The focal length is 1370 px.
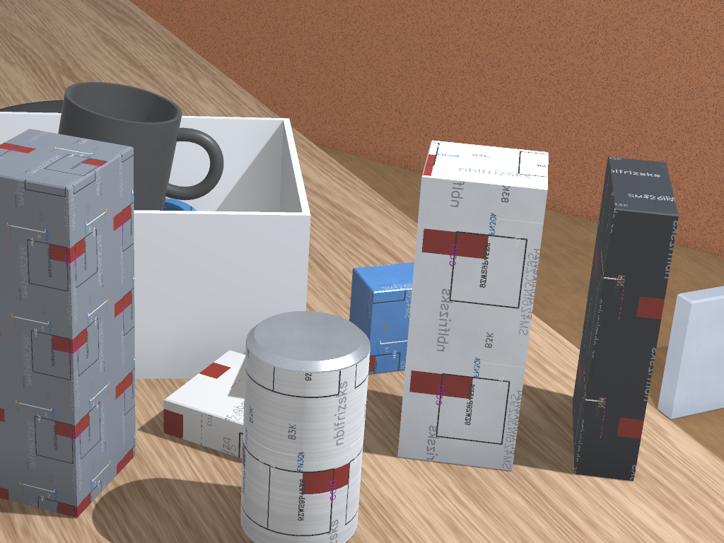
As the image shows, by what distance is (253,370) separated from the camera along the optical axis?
2.338ft

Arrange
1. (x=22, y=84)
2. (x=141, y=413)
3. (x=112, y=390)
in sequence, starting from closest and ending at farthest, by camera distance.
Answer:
1. (x=112, y=390)
2. (x=141, y=413)
3. (x=22, y=84)

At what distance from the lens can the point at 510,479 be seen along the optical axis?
834 millimetres

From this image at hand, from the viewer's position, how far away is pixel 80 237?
0.709 meters

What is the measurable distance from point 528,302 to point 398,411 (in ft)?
0.487

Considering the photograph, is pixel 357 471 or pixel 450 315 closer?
pixel 357 471

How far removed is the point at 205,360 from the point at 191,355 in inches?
0.39

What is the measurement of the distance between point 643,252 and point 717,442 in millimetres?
1874

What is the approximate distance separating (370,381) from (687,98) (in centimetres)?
252.7

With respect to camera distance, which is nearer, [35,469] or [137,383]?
[35,469]

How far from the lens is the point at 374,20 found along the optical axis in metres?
3.708

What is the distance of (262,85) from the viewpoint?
399.1 cm

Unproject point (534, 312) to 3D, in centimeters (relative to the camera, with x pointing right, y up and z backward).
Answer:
(38.0, -9.0, -301.8)

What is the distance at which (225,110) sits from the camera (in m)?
1.458

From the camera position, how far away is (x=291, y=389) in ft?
2.300

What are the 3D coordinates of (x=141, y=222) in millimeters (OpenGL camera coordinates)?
(-141, 31, -872)

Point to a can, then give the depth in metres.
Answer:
(303, 428), 0.710 metres

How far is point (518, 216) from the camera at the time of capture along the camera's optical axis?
0.774 meters
